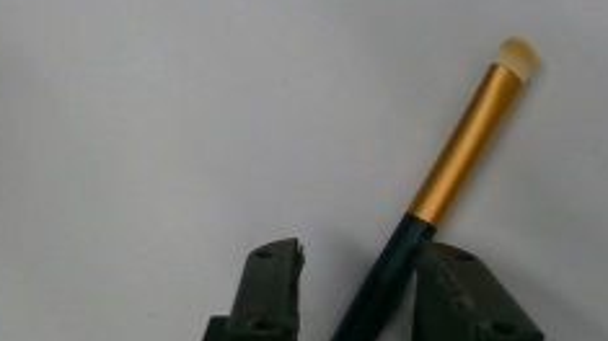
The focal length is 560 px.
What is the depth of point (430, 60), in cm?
12.7
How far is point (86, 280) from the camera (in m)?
0.13
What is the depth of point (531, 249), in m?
0.12
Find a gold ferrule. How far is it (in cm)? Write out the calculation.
Pixel: (498, 91)
Edges: (424, 218), (510, 71)
Apparent size = sqrt((510 - 424)^2 + (218 - 71)^2) = 170 px
True size ≈ 3.7 cm
Depth = focal length * true size / apparent size = 560 * 3.7 / 170 = 12.2 cm
